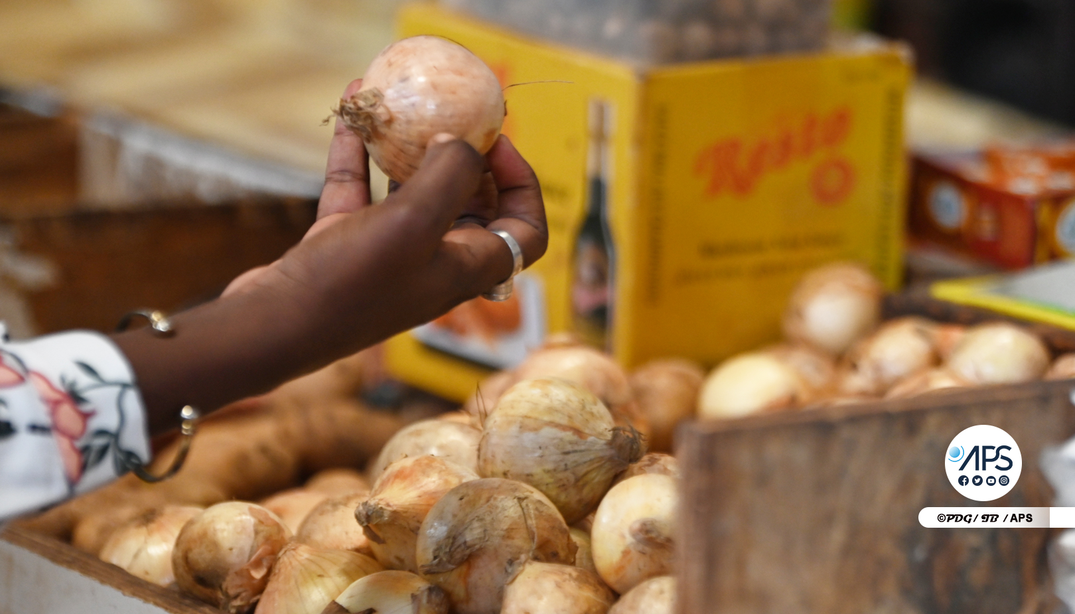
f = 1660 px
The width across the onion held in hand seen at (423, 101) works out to 60 mm.
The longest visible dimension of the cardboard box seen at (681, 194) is 349 mm.
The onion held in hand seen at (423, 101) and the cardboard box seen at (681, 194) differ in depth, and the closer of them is the onion held in hand.
